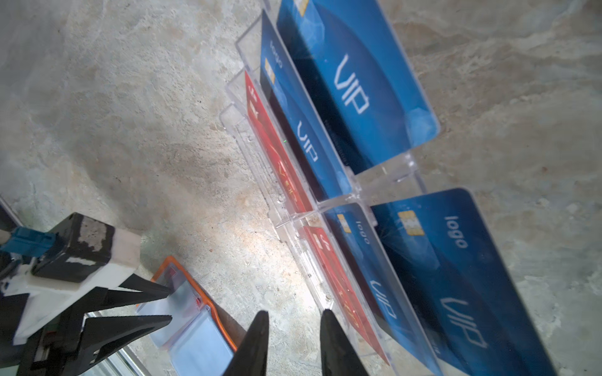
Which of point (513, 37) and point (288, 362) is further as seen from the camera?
point (288, 362)

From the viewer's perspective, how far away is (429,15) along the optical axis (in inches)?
5.88

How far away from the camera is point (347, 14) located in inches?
2.91

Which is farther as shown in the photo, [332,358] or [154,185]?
[154,185]

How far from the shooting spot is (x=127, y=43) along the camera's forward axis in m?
0.226

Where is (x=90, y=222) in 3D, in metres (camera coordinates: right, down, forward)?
(-0.137, 0.012, 0.144)

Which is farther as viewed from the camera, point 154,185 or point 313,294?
point 154,185

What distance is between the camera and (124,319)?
0.624ft

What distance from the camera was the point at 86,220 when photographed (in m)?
0.142

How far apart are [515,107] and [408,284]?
140 millimetres

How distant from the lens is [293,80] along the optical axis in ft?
0.315

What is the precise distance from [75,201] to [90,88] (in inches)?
5.61

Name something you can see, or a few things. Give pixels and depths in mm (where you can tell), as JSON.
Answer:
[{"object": "acrylic stand", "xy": [402, 166]}, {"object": "card holder", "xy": [195, 338], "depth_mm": 257}]

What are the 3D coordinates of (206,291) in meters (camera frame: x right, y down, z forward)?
(-0.098, 0.096, 0.245)

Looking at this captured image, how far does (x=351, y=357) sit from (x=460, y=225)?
55mm

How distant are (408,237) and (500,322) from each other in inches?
1.53

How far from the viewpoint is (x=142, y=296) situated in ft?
0.791

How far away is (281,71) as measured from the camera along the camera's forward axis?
103mm
